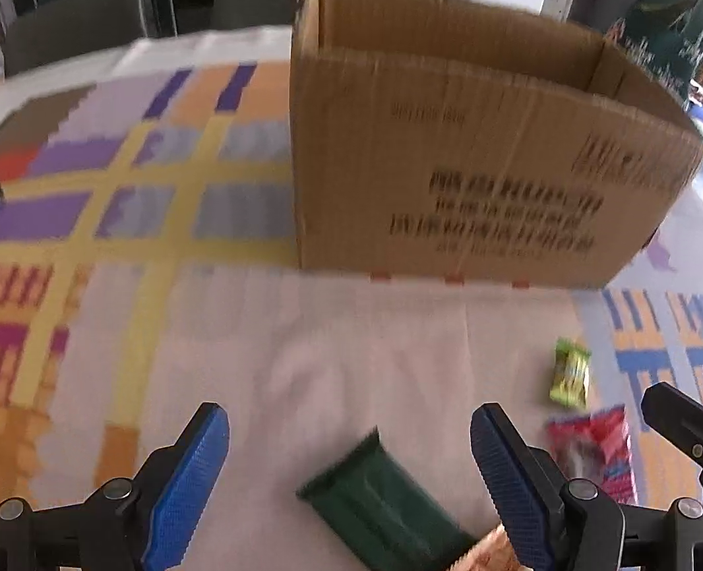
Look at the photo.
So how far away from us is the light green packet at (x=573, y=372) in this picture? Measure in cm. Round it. 22cm.
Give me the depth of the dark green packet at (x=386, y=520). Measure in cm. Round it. 17cm.
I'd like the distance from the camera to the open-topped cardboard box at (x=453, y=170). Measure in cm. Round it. 19cm.
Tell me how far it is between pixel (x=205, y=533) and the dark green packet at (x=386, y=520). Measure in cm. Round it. 9cm.
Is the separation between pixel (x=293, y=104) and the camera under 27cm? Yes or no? Yes.
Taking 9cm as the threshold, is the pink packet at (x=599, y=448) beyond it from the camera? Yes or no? Yes.
